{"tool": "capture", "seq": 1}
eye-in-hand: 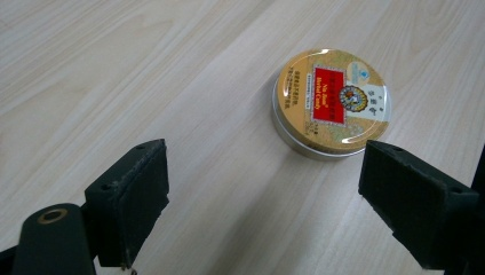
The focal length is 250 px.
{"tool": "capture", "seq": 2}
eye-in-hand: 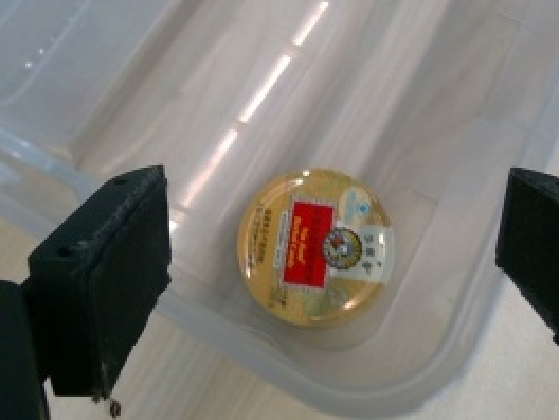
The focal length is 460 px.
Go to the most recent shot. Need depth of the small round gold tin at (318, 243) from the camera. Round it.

20 cm

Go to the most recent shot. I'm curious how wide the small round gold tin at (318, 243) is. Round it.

7 cm

